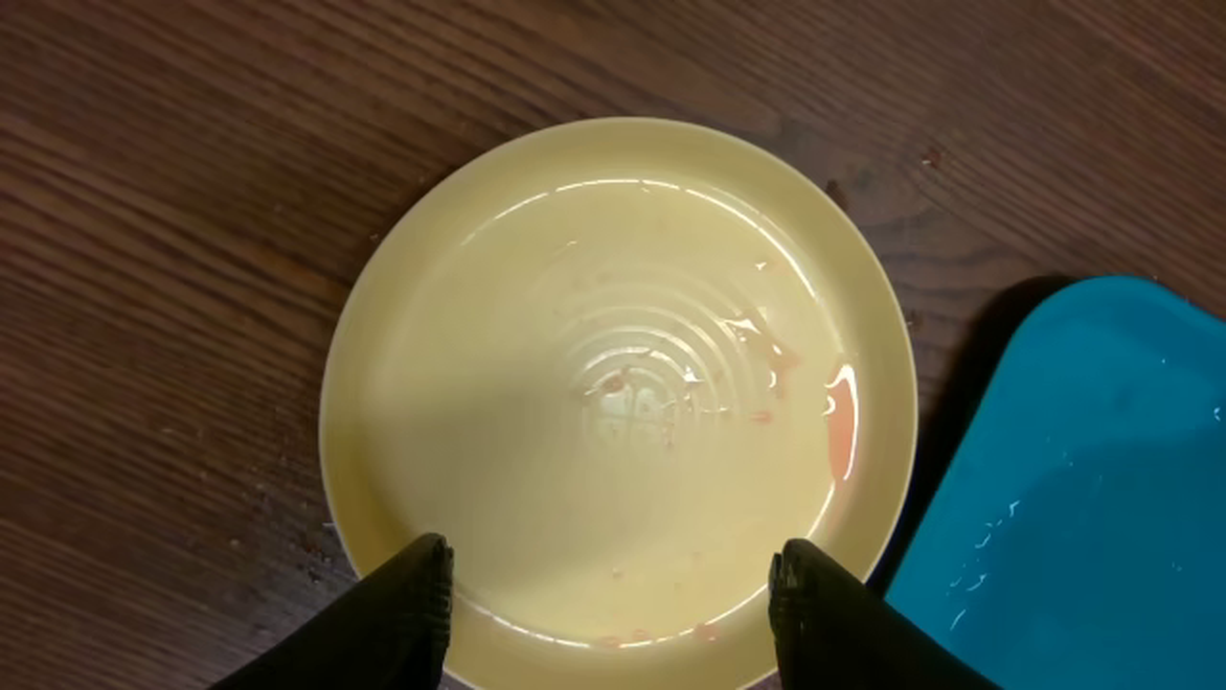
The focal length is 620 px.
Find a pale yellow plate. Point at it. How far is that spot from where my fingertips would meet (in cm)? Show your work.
Where the fingertips would meet: pixel (610, 567), depth ≈ 9.5 cm
Pale yellow plate: pixel (619, 382), depth ≈ 21.4 cm
Ahead = object depth - fingertip depth = 21.4 - 9.5 = 11.9 cm
Right of the fingertips ≈ 0.2 cm
Down from the fingertips ≈ -2.2 cm
Straight-line distance = sqrt(ahead^2 + right^2 + down^2) = sqrt(11.9^2 + 0.2^2 + (-2.2)^2) = 12.1 cm
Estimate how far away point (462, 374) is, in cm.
20.5
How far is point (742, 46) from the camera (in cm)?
22.0
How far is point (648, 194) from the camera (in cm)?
20.3
